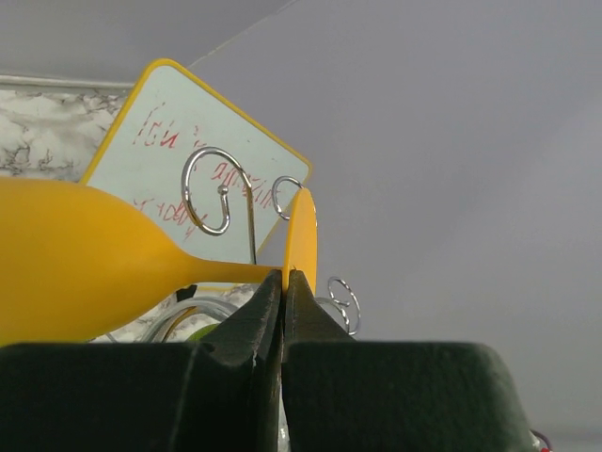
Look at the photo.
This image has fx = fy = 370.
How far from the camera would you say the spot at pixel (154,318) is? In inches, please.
21.8 in

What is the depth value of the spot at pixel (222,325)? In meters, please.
0.090 m

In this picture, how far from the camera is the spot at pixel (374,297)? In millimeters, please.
774 mm

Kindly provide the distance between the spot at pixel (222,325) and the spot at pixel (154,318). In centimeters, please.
51.8 cm

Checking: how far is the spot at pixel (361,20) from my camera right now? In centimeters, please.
62.1 cm

